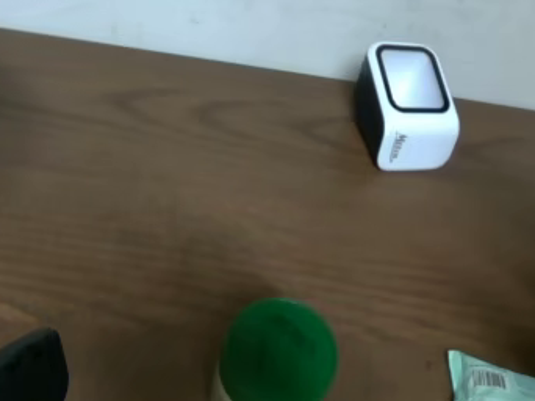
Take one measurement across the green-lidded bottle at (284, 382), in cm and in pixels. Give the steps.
Real size ≈ 5.9 cm
Opposite edges: (222, 351), (320, 400)
Size in pixels = √((320 − 222)² + (400 − 351)²) = 110 px
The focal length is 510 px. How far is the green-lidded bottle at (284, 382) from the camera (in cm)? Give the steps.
Distance = focal length × real size / size in pixels = 510 × 5.9 / 110 = 27.4 cm
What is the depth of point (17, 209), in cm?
40.4
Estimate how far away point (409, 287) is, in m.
0.435
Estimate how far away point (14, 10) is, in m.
0.546
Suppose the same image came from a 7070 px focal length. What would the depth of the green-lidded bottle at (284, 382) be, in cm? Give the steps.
Distance = focal length × real size / size in pixels = 7070 × 5.9 / 110 = 379.2 cm
